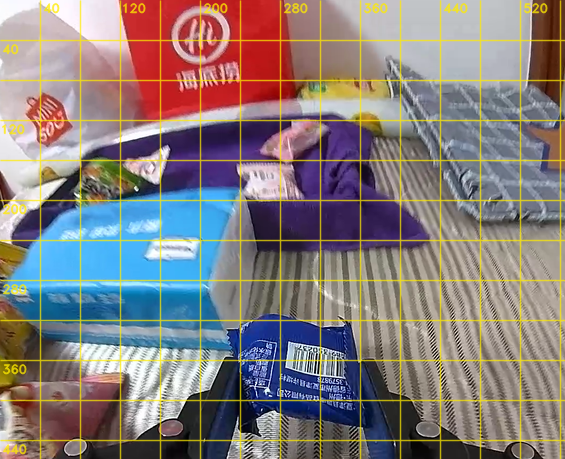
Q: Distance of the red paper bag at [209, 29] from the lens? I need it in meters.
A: 0.376 m
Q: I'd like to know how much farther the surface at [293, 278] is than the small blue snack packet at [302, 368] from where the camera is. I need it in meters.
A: 0.113 m
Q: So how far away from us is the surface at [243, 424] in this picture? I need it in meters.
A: 0.091 m
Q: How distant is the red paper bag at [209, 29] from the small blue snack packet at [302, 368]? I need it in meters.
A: 0.438 m
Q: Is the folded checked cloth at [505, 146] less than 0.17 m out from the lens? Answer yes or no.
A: no
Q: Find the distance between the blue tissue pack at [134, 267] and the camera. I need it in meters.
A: 0.147 m
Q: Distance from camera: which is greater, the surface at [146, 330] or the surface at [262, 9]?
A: the surface at [262, 9]
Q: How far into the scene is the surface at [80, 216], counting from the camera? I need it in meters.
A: 0.196 m
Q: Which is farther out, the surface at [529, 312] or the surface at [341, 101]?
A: the surface at [341, 101]
